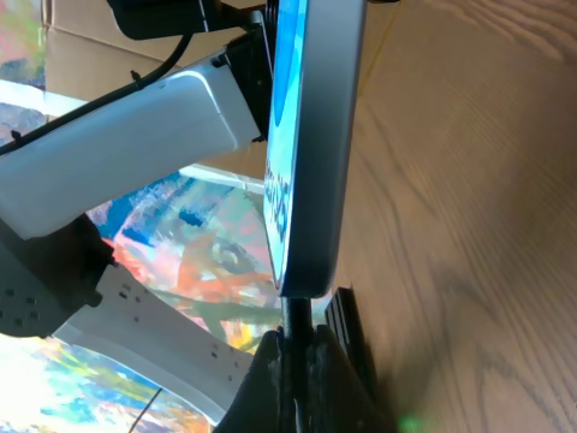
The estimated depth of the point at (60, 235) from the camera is 0.320 m.
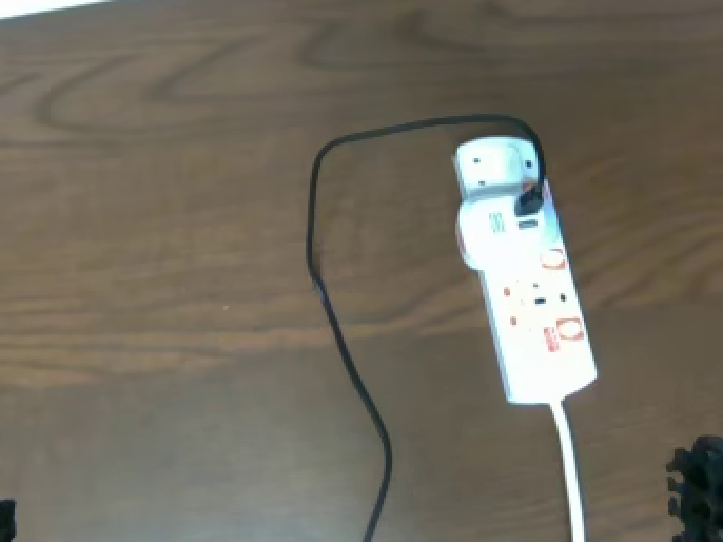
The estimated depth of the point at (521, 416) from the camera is 0.518 m.
